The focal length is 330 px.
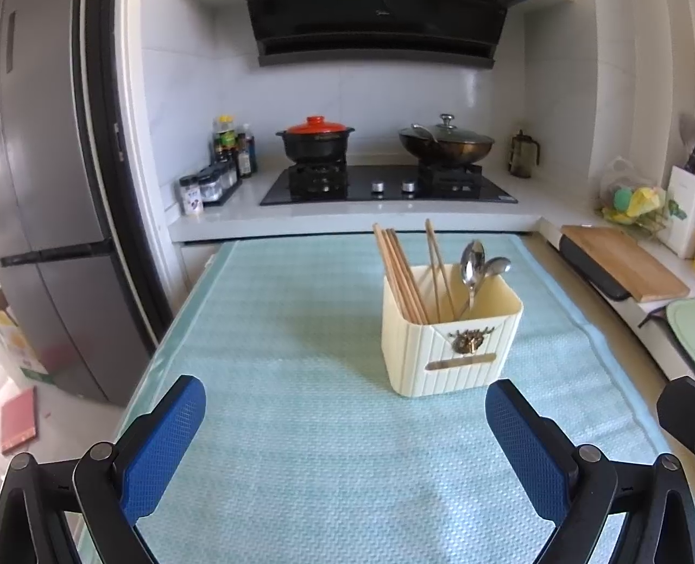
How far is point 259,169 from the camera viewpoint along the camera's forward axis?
50.36 inches

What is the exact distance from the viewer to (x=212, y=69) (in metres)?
1.011

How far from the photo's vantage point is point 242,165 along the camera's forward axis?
3.828 feet

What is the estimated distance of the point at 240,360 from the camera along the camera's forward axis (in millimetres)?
482

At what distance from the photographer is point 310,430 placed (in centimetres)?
37.7

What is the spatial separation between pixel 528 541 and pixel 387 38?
52.20 inches

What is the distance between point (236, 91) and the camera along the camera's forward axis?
1118mm

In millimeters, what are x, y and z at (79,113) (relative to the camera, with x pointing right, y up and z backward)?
(-683, 434, -568)

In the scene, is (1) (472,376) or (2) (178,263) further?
(2) (178,263)

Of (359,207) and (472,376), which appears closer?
(472,376)

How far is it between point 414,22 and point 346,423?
3.883 ft

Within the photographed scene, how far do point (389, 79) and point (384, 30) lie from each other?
0.228 meters

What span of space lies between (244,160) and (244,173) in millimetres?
50

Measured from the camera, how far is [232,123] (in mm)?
1146

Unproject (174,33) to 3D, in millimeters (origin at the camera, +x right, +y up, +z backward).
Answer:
(-512, 743, -694)

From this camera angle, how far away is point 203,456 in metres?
0.339
